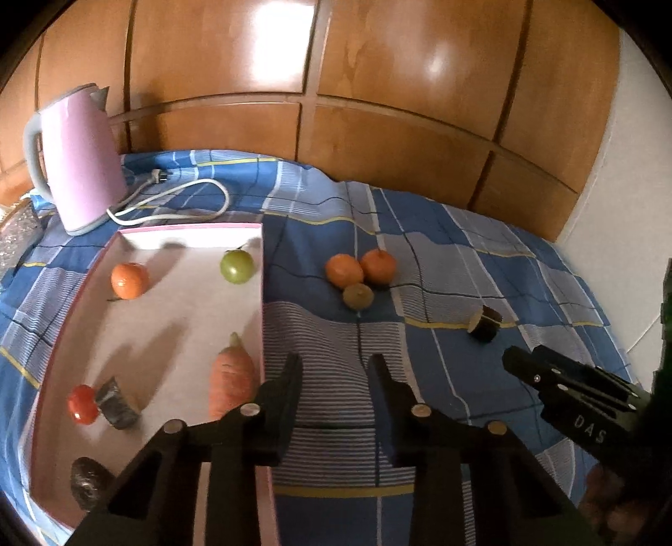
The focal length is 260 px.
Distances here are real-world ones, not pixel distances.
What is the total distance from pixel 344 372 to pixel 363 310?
2.97 inches

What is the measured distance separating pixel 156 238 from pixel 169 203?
0.415 ft

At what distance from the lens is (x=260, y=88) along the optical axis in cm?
33.2

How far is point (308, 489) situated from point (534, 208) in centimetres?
74.4

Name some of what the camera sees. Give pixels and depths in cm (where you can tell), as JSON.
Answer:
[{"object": "red tomato", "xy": [83, 404]}, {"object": "green fruit", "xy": [236, 266], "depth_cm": 22.2}, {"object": "pink kettle", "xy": [80, 160]}, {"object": "pink-rimmed tray", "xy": [189, 308], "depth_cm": 20.7}, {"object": "wooden panelled wall", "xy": [378, 105], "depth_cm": 36.8}, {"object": "carrot", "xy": [231, 382], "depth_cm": 14.4}]

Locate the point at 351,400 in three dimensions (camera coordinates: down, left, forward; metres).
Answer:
(0.075, -0.013, 0.168)

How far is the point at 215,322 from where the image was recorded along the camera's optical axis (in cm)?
20.3

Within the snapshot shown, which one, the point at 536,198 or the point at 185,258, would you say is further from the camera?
the point at 536,198

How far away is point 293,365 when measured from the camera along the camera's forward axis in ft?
0.356

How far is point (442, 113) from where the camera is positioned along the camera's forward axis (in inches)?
14.49

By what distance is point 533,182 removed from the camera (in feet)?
1.474

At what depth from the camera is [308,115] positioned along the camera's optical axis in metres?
0.381

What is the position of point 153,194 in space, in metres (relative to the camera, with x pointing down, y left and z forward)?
(-0.174, 0.319, 0.350)

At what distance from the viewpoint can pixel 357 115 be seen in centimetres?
38.2

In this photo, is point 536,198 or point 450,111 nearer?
point 450,111

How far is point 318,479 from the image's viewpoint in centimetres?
13.2

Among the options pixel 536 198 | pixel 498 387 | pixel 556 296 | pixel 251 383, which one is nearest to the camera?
pixel 251 383

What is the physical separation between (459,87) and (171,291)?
56.0cm
